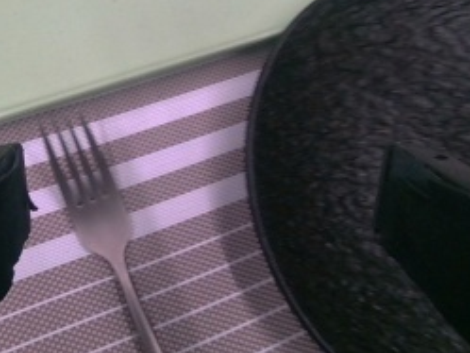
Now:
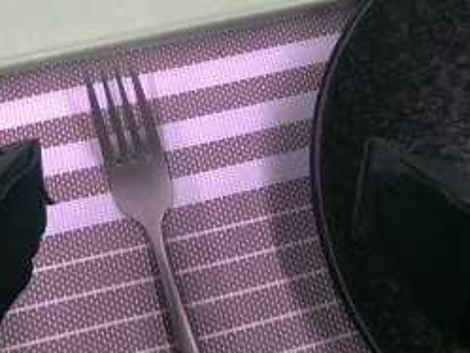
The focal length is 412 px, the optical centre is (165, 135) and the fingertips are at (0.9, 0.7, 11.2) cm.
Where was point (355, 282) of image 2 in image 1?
[297, 285]
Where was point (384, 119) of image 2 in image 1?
[305, 140]
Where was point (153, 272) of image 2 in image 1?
[120, 301]
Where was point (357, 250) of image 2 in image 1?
[295, 256]
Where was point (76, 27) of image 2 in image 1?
[28, 85]
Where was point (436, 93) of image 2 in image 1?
[347, 113]
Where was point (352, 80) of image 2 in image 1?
[273, 110]
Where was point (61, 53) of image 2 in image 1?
[18, 111]
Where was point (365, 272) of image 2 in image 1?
[304, 275]
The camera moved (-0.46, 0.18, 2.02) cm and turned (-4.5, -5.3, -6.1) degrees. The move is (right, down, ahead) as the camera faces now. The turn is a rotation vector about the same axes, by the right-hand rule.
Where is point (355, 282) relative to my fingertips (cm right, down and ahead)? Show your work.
In image 1: (297, 285)
Lens distortion: small
With the camera's turn undone = (297, 285) rotated by (4.5, 5.3, 6.1) degrees = (321, 269)
Parallax in x = 321 - 355 = -34 px
Pixels from centre = 321 - 165 = 156 px
Depth = (focal length * move right - pixels from centre * move ahead) / parallax = (412 * (-0.46) - 156 * 2.02) / (-34) = (-189.52 - 315.12) / (-34) = -504.64 / (-34) = 14.8 cm
Right of the camera = (x - centre x) * depth / focal length = (355 - 165) * 14.8 / 412 = 6.8 cm
Down from the camera = (y - centre y) * depth / focal length = (282 - 135) * 14.8 / 412 = 5.3 cm
Offset = (right, down, depth) - fingertips = (6.8, 5.3, 14.8) - (0.9, 0.7, 11.2) = (5.9, 4.6, 3.6) cm
Between the fingers? no
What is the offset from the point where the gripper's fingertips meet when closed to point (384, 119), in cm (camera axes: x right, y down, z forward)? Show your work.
In image 1: (305, 140)
Lens distortion: small
With the camera's turn undone = (305, 140) rotated by (4.5, 5.3, 6.1) degrees = (349, 125)
Parallax in x = 349 - 384 = -35 px
Pixels from centre = 349 - 165 = 184 px
Depth = (focal length * move right - pixels from centre * move ahead) / parallax = (412 * (-0.46) - 184 * 2.02) / (-35) = (-189.52 - 371.68) / (-35) = -561.2 / (-35) = 16.0 cm
Right of the camera = (x - centre x) * depth / focal length = (384 - 165) * 16.0 / 412 = 8.5 cm
Down from the camera = (y - centre y) * depth / focal length = (119 - 135) * 16.0 / 412 = -0.6 cm
Offset = (right, down, depth) - fingertips = (8.5, -0.6, 16.0) - (0.9, 0.7, 11.2) = (7.6, -1.3, 4.8) cm
Between the fingers? no
